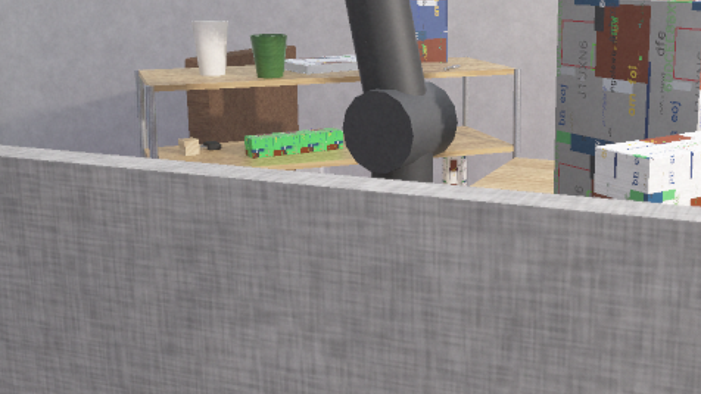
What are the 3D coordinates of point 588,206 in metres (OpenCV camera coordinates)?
(0.083, 0.003, 0.320)

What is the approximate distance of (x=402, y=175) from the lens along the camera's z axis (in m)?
0.898

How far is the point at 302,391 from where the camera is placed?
1.269ft

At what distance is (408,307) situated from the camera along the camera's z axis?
355mm

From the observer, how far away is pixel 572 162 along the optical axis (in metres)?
0.933

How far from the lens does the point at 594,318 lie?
1.056 feet

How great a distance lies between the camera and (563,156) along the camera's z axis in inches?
37.12

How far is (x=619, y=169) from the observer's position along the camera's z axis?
2.263 feet

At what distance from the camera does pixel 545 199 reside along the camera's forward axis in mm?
332

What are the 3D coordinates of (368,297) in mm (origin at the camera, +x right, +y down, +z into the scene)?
(7, 39, 362)

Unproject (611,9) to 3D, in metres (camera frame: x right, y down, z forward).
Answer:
(0.245, -0.176, 0.854)

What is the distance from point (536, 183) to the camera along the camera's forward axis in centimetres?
140.2
